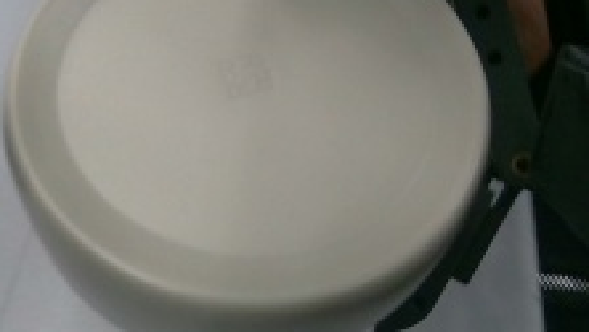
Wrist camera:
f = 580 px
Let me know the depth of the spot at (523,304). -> 24.0 cm
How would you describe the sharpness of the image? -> The image is somewhat blurry and lacks fine detail.
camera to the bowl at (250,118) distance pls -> 8.4 cm
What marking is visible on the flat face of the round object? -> A faint, square-shaped mark
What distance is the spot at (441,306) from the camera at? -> 23.4 cm
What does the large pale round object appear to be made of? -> It appears to be made of a smooth ceramic or plastic material.
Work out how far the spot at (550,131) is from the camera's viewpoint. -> 8.5 cm
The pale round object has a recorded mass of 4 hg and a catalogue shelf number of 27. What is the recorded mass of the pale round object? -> The recorded mass of the pale round object is 4 hg.
